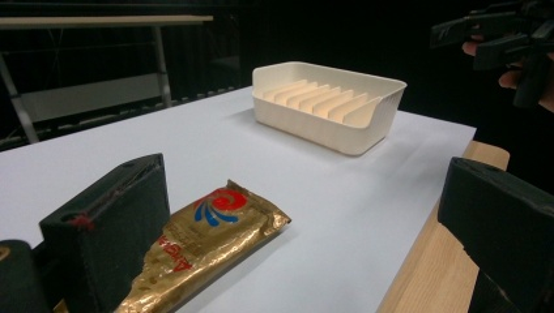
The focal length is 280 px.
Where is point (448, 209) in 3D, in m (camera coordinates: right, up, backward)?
(0.053, -0.016, -0.088)

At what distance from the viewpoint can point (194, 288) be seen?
0.692 ft

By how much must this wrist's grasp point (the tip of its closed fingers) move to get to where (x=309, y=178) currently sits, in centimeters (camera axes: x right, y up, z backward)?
(3.2, -2.0, -25.4)

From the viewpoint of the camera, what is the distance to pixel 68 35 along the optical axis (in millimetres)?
1596

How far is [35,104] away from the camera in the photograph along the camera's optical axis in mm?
1456

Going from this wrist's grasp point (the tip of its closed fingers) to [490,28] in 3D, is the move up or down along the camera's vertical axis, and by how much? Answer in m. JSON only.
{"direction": "up", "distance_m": 0.148}

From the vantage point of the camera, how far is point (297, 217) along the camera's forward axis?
30.1 cm

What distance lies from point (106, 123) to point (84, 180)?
6.546 feet

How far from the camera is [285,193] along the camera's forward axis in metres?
0.34

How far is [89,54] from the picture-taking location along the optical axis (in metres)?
1.69

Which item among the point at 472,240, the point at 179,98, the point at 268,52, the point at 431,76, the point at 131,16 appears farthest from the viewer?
the point at 179,98

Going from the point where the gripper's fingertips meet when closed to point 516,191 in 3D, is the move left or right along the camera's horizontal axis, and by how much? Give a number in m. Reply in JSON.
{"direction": "right", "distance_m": 0.049}

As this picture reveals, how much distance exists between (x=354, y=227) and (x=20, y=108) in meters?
1.75

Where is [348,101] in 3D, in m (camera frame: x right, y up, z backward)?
(0.112, 0.088, -0.448)

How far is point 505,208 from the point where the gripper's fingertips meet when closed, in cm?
6.4

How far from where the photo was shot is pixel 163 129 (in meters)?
0.48

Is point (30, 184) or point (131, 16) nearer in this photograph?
point (30, 184)

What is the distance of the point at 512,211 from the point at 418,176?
1.116 feet

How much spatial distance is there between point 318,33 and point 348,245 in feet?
3.29

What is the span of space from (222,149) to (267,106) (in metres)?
0.11

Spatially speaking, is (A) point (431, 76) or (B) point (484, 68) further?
(A) point (431, 76)

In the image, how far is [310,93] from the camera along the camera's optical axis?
0.49 meters

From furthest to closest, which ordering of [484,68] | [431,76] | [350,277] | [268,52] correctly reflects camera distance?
1. [268,52]
2. [431,76]
3. [484,68]
4. [350,277]

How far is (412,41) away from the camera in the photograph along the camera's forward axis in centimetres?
76.5

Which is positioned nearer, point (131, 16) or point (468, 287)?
point (468, 287)

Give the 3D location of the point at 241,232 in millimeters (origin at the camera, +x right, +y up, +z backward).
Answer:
(-31, -66, -246)

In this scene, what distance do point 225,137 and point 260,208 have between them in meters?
0.21
